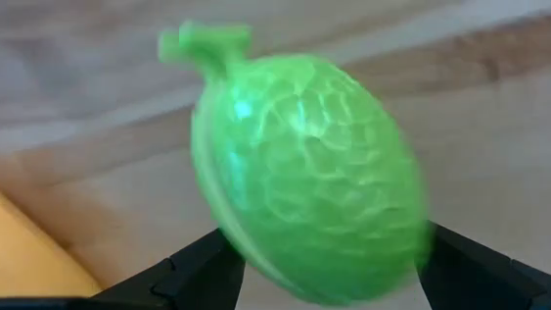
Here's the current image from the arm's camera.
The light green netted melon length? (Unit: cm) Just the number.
8.4
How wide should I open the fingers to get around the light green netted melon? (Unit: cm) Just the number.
5.2
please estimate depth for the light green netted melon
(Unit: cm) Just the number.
7.3
